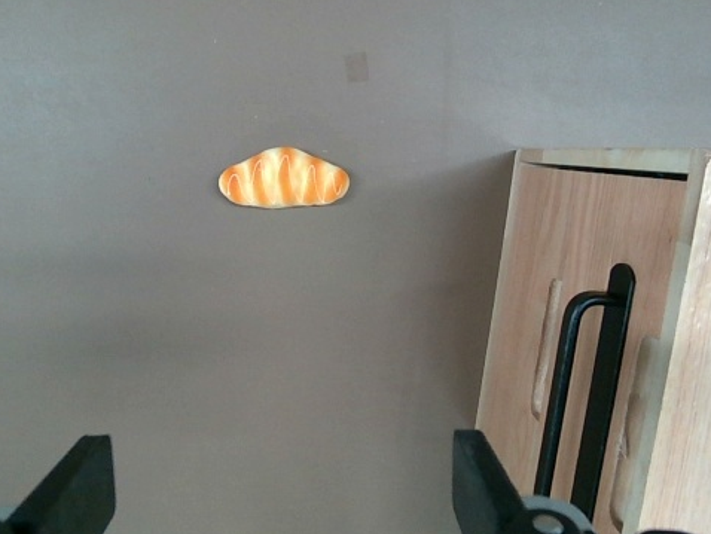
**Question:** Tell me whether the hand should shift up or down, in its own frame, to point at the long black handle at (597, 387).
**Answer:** down

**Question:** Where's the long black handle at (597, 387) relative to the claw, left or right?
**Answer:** right

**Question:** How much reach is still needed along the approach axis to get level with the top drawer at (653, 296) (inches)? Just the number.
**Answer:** 6.8

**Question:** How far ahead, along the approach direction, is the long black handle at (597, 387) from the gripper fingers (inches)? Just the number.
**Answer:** 8.4

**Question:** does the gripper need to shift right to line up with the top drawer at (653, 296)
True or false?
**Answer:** True.

